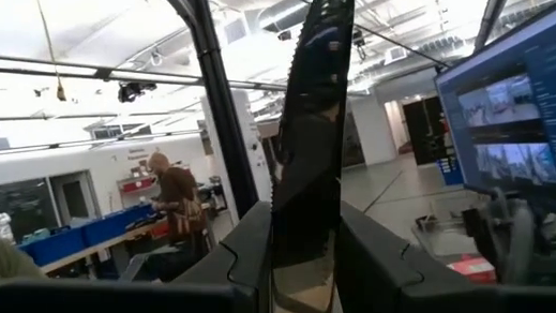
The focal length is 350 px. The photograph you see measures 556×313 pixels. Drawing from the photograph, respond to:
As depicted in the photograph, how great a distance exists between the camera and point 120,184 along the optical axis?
5524mm

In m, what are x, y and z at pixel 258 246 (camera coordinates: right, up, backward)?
(-0.004, -0.019, -0.072)

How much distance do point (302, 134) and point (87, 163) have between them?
6127 millimetres

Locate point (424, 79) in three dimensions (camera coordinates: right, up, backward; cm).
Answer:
(222.9, 116.6, -529.9)

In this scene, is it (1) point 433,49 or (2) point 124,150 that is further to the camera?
(2) point 124,150

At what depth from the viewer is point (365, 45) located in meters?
5.20

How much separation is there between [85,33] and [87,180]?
265.0 centimetres

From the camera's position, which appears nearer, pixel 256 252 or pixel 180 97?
pixel 256 252

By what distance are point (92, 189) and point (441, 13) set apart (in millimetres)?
5650

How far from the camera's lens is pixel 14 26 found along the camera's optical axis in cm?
311.6

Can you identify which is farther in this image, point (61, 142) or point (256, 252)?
point (61, 142)

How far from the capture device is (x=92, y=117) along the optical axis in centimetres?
544.1

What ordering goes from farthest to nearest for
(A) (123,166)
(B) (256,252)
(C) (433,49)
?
(A) (123,166) → (C) (433,49) → (B) (256,252)

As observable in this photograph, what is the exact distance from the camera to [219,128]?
0.61 m

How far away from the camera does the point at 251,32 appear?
13.001ft

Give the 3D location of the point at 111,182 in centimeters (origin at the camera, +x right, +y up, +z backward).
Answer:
(-267.4, -42.2, -549.5)

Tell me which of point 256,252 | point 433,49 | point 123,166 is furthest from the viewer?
point 123,166

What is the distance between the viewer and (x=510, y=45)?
77.2 cm

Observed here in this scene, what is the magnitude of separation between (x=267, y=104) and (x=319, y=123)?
18.700 ft

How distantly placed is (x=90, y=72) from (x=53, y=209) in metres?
3.36

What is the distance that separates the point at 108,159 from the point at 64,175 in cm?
69.2

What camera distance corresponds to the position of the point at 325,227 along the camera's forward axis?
0.09 metres

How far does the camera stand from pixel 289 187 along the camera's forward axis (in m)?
0.09
